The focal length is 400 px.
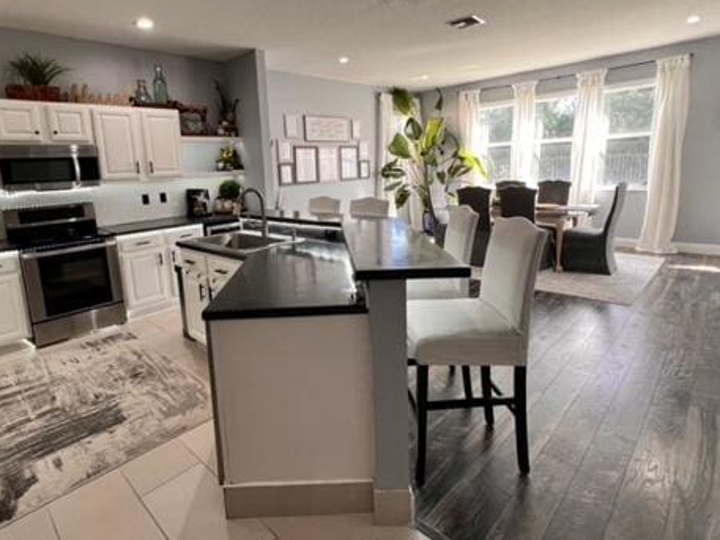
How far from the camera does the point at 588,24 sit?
159 inches

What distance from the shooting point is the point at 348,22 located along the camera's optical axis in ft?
11.2

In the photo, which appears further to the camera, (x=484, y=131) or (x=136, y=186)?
(x=484, y=131)

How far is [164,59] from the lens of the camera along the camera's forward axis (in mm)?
3922

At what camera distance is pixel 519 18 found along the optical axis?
12.1ft

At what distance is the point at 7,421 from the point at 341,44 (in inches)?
166

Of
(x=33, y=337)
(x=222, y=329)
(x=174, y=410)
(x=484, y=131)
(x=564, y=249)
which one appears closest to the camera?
(x=222, y=329)

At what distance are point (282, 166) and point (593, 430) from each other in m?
4.53

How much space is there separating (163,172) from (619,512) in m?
4.13

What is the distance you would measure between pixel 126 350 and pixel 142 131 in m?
2.08

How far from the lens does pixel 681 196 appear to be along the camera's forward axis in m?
5.66

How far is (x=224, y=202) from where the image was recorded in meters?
4.50

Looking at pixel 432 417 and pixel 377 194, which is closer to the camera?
pixel 432 417

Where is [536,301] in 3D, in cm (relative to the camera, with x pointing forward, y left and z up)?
(408, -166, -28)

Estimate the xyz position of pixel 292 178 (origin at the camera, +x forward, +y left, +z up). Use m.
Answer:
(5.59, 1.01, 1.34)

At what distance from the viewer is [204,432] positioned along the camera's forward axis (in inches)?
84.2

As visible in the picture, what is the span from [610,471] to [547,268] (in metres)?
3.66

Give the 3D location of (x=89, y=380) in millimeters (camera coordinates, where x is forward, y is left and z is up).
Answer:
(2604, 1851, -741)

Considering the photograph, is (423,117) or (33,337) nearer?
(33,337)

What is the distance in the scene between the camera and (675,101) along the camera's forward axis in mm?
5351

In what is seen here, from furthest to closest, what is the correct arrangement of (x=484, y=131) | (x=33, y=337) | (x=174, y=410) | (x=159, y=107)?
(x=484, y=131) > (x=159, y=107) > (x=33, y=337) > (x=174, y=410)

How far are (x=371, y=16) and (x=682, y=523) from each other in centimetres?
370

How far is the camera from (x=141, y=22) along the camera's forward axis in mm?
3026
